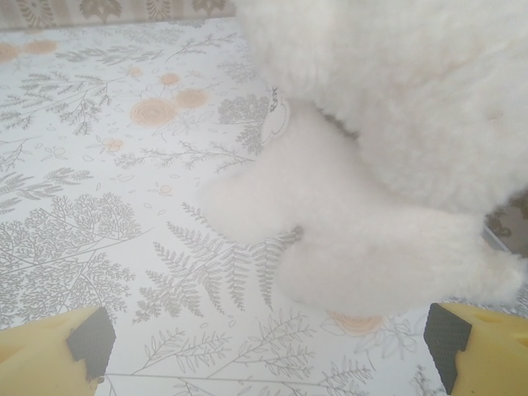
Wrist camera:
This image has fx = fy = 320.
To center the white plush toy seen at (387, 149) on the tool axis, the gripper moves 3.9 cm to the right and 4.1 cm up.
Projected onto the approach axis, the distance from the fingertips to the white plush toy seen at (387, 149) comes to 3.3 cm.
